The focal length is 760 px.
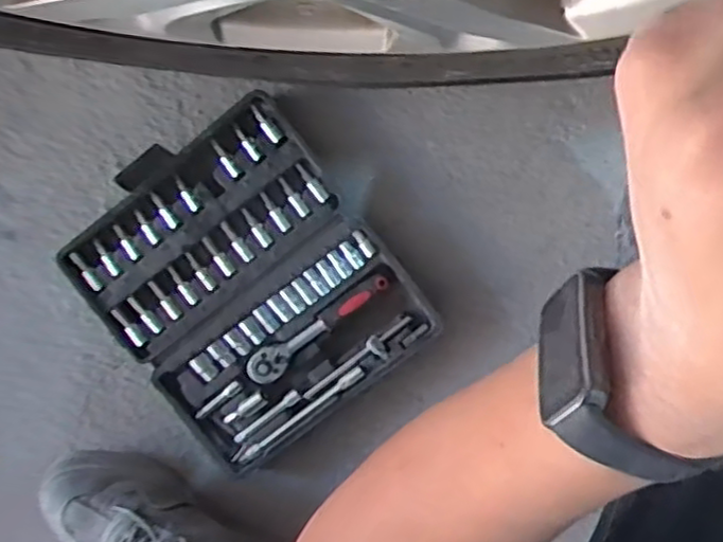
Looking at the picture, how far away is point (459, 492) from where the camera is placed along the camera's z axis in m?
0.252

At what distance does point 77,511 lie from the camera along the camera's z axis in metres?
0.603

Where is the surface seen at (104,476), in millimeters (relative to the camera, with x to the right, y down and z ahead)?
(-208, 167, 618)

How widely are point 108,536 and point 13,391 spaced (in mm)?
151

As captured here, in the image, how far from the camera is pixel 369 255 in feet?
1.954

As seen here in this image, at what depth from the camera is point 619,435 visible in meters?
0.195

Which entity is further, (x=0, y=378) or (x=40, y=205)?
(x=0, y=378)

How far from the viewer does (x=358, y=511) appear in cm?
29.3

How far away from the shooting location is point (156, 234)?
0.578 metres

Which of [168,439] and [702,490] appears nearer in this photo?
[702,490]

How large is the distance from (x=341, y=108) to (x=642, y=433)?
44.7 cm

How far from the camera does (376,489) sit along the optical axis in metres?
0.285

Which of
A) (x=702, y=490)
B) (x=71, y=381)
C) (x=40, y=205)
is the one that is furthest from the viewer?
(x=71, y=381)

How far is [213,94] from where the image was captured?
589 millimetres

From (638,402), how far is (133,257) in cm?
47.0

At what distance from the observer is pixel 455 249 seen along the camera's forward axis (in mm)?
602

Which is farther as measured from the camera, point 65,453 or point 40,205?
point 65,453

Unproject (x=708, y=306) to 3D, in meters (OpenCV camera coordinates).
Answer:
(0.067, 0.007, 0.148)

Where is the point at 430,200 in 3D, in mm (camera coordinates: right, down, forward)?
(55, -56, 601)

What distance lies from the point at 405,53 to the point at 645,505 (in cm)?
31.1

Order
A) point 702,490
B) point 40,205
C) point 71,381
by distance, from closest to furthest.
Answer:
1. point 702,490
2. point 40,205
3. point 71,381

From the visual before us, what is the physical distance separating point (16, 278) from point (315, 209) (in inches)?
9.74

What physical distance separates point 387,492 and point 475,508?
0.140ft
